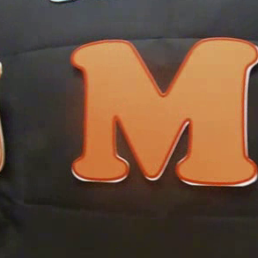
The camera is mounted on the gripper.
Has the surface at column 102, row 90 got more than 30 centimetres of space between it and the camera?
yes
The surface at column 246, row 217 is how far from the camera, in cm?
46.8 centimetres
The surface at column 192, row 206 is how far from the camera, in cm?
49.5 centimetres
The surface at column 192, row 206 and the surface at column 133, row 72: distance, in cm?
30.7 centimetres
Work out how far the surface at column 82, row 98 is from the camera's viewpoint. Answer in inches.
22.1 inches
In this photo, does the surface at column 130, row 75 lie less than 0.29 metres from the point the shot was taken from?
no
